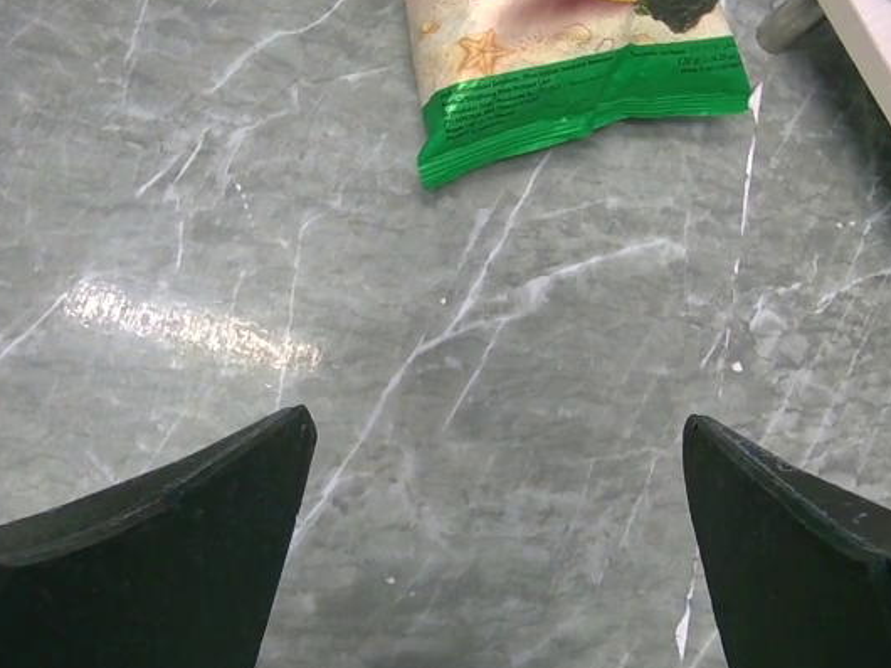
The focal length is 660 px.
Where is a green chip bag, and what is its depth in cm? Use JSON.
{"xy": [547, 41], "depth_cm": 27.8}
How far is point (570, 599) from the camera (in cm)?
30.8
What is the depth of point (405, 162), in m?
0.313
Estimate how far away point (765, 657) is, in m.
0.098
